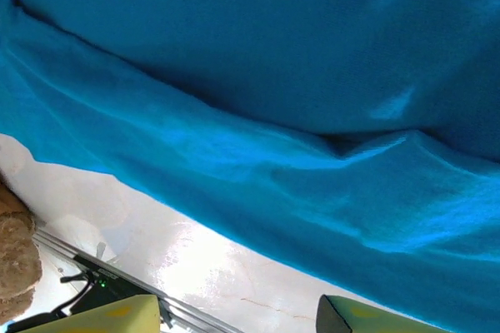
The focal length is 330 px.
Along the tool axis, the teddy sits beyond the tool tip by 249 millimetres.
To center the teal cloth at 392,218 on the tool axis, the gripper moves 55 millimetres right and 12 millimetres up.
The off-center distance of the teddy from the gripper centerline is 289 millimetres left.
